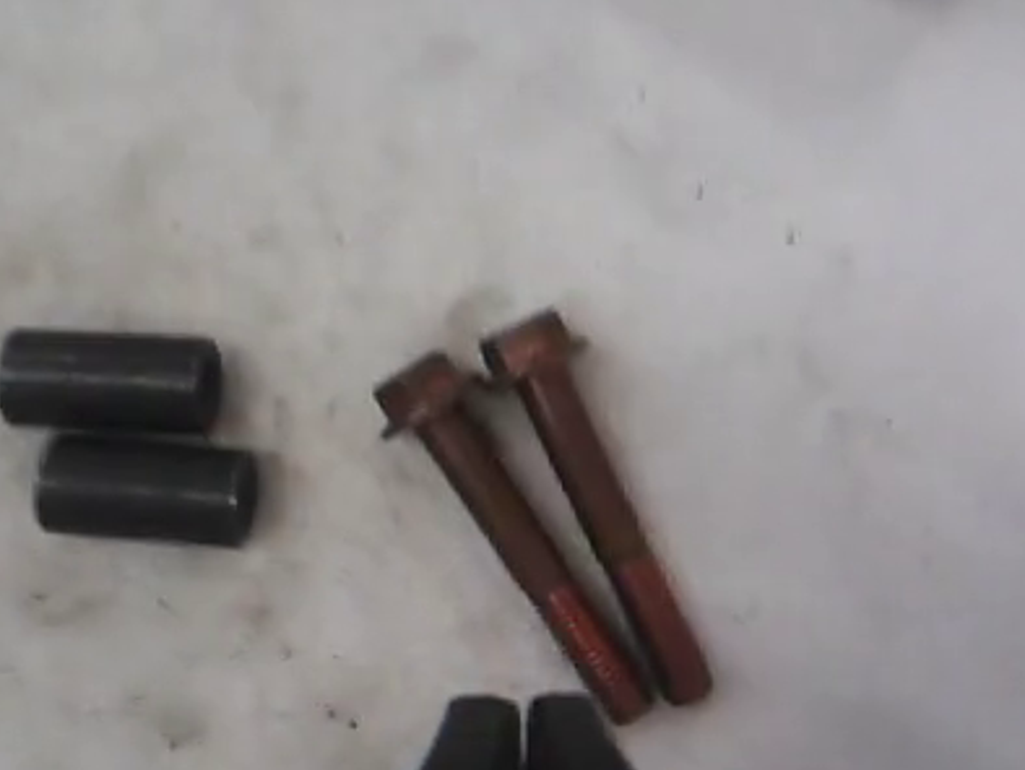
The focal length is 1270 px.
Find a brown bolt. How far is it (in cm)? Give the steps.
Position in the image: (425, 399)
Opposite edges: (406, 367), (596, 696)
Size in pixels = sqrt((596 - 406)**2 + (696 - 367)**2) = 380 px
Real size ~ 6.6 cm
Depth = focal length * real size / size in pixels = 1270 * 6.6 / 380 = 22.1 cm
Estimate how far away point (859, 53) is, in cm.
23.5
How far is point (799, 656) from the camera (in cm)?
22.8
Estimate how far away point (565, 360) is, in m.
0.22
